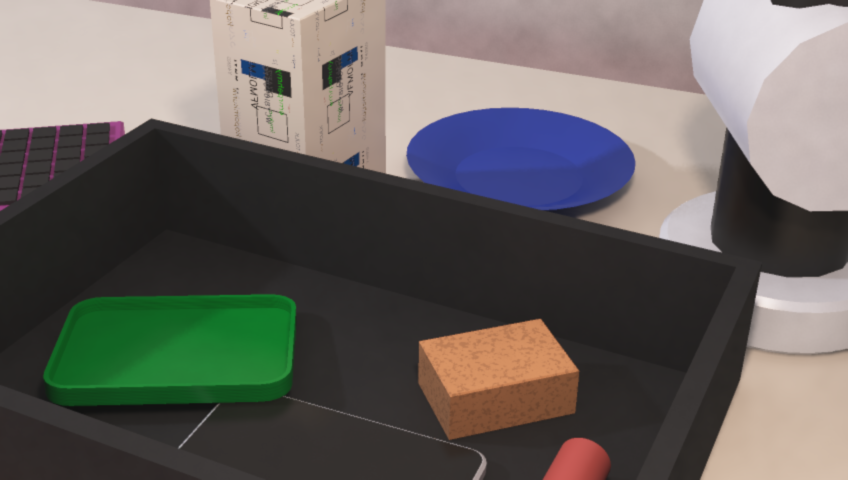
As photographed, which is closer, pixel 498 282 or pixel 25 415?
pixel 25 415

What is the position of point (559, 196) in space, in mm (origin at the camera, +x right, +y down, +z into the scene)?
(93, -30, 808)

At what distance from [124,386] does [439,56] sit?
53.4cm

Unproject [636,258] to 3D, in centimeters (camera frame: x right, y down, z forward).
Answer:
(11.1, 1.0, 61.5)

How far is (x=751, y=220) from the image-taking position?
0.659 meters

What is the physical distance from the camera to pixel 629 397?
61.6 cm

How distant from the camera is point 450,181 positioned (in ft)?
2.679

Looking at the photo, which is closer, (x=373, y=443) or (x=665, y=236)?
(x=373, y=443)

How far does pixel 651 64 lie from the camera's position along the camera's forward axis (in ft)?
3.446

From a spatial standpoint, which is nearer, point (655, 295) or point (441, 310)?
point (655, 295)

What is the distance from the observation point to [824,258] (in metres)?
0.659

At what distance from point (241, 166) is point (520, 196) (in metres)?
0.204

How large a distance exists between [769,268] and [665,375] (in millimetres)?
93

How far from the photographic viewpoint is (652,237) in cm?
61.6

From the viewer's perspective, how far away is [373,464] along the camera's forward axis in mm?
556

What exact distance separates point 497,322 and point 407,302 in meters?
0.055

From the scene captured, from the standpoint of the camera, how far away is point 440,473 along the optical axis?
21.70 inches
